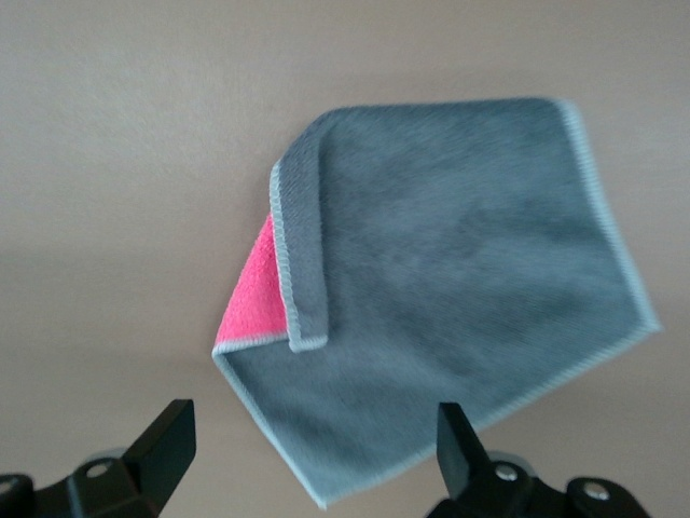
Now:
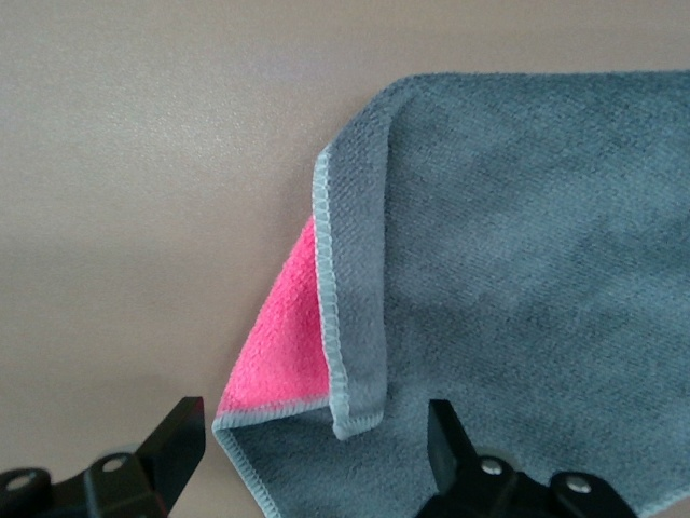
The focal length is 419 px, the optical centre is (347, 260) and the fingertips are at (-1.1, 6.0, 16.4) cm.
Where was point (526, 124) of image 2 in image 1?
[414, 138]
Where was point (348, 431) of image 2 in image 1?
[300, 347]
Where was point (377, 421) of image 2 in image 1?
[322, 343]
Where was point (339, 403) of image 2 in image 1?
[293, 329]
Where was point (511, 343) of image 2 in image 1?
[417, 290]
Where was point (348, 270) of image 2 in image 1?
[295, 242]
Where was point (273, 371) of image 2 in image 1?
[251, 314]
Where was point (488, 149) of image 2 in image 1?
[390, 156]
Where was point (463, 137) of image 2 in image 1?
[372, 149]
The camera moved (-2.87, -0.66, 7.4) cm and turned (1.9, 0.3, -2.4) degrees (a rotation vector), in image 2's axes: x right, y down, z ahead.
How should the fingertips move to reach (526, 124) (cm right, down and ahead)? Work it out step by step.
Same point in image 1: (414, 138)
Lens distortion: small
Corrected for the turn = (414, 138) rotated by (-1.9, -0.3, 2.4) degrees = (416, 156)
Disparity in x = 416 − 526 = -110 px
Pixels from centre = 416 − 347 = 69 px
Depth = (focal length × move right − pixels from centre × move ahead) ÷ disparity = (419 × (-2.87) − 69 × 7.4) ÷ (-110) = (-1202.53 − 510.6) ÷ (-110) = -1713.13 ÷ (-110) = 15.6 cm
Right of the camera = (x − centre x) × depth ÷ focal length = (526 − 347) × 15.6 ÷ 419 = 6.7 cm
Down from the camera = (y − centre y) × depth ÷ focal length = (124 − 260) × 15.6 ÷ 419 = -5.1 cm
Offset = (right, down, depth) − fingertips = (6.7, -5.1, 15.6) − (-1.1, 6.0, 16.4) = (7.8, -11.1, -0.8) cm
If I closed now, would that point be between the fingertips? no
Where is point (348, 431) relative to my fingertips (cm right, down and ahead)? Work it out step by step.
Same point in image 1: (300, 347)
Lens distortion: small
Corrected for the turn = (300, 347) rotated by (-1.9, -0.3, 2.4) degrees = (293, 360)
Disparity in y = 360 − 431 = -71 px
Pixels from centre = 360 − 260 = 100 px
Depth = (focal length × move down − pixels from centre × move ahead) ÷ disparity = (419 × (-0.66) − 100 × 7.4) ÷ (-71) = (-276.54 − 740) ÷ (-71) = -1016.54 ÷ (-71) = 14.3 cm
Right of the camera = (x − centre x) × depth ÷ focal length = (348 − 347) × 14.3 ÷ 419 = 0.0 cm
Down from the camera = (y − centre y) × depth ÷ focal length = (431 − 260) × 14.3 ÷ 419 = 5.8 cm
Offset = (right, down, depth) − fingertips = (0.0, 5.8, 14.3) − (-1.1, 6.0, 16.4) = (1.1, -0.2, -2.1) cm
If I closed now, would that point be between the fingertips? yes
